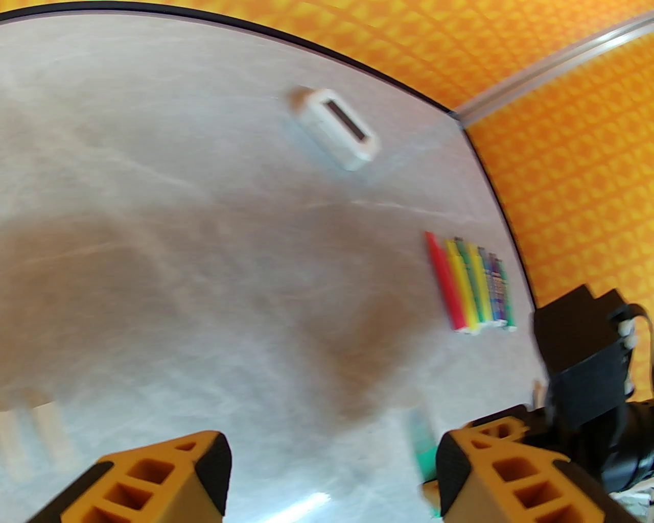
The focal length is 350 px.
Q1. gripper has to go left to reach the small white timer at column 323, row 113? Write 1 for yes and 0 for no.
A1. 0

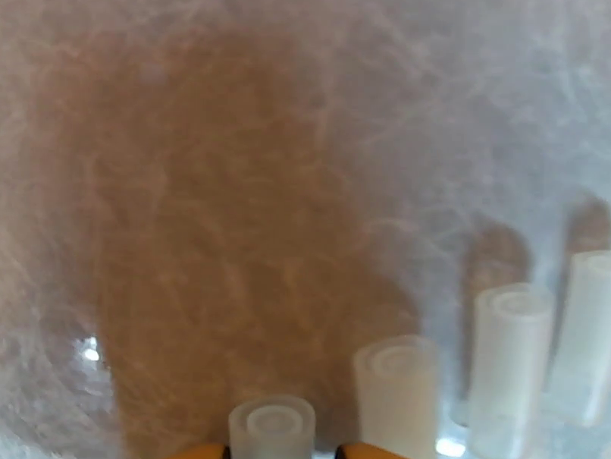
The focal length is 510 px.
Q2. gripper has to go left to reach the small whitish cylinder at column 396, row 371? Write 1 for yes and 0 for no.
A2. 0

